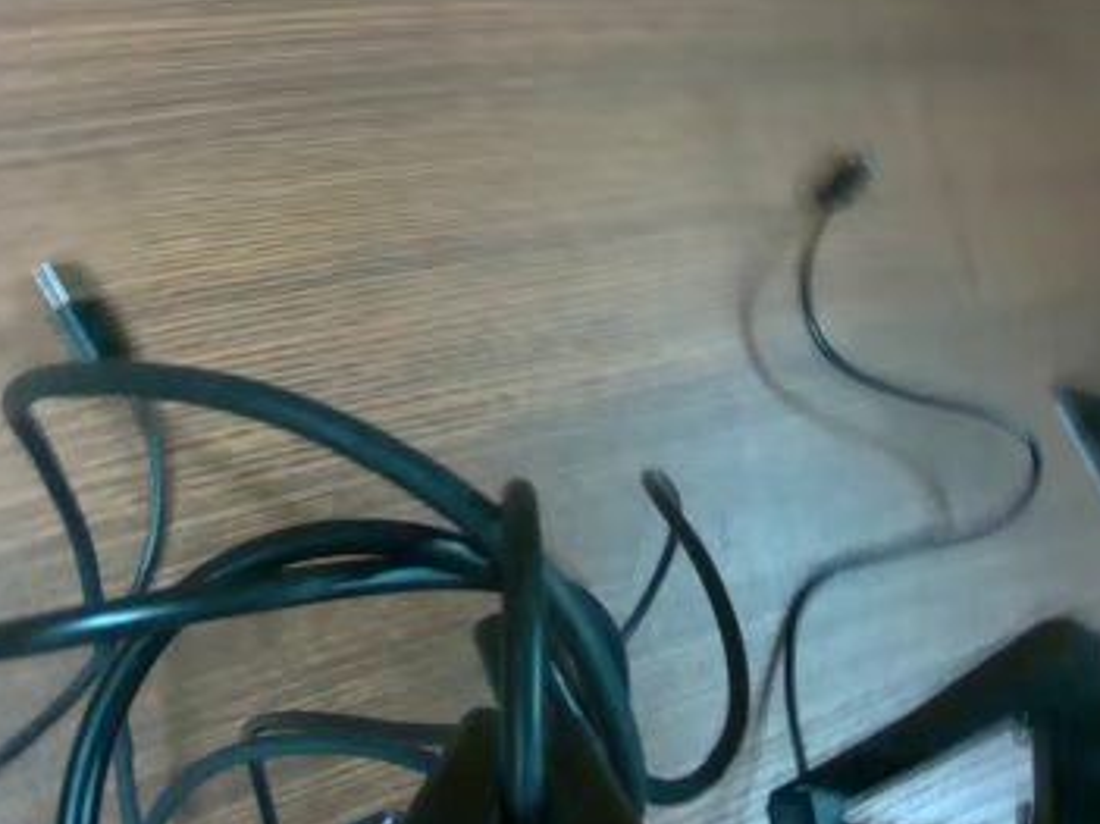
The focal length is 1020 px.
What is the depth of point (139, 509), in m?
0.270
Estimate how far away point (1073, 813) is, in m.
0.205
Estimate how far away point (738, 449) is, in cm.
34.6
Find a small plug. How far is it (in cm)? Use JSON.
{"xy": [83, 318], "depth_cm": 27.3}
